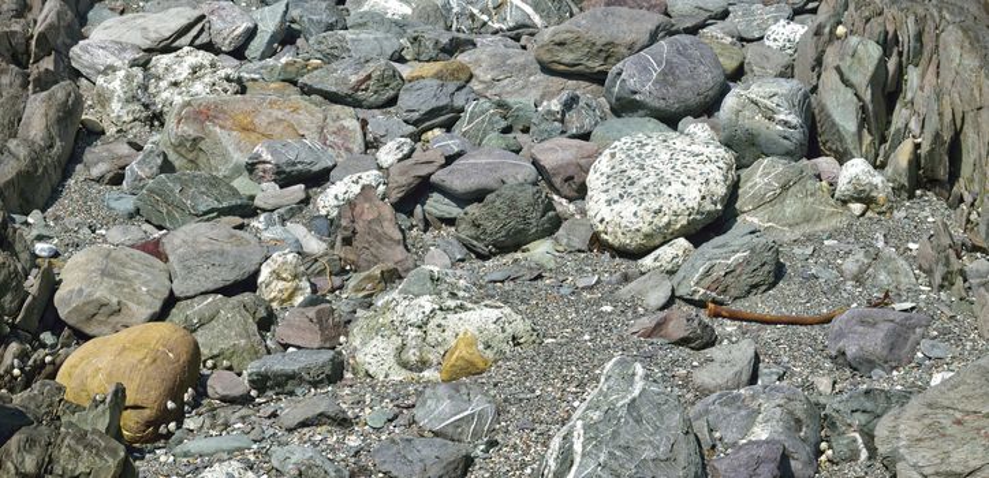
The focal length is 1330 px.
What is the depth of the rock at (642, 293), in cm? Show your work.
Edges: (617, 291), (672, 291)
Physical size ≈ 37.5 cm
Size in the image = 672 - 617 = 55 px
Distance from the camera = focal length × physical size / size in the image = 1330 × 37.5 / 55 = 906.8 cm
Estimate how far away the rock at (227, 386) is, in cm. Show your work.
Edges: (204, 387), (249, 387)
Physical size ≈ 28.0 cm
Size in the image = 249 - 204 = 45 px
Distance from the camera = focal length × physical size / size in the image = 1330 × 28.0 / 45 = 827.6 cm
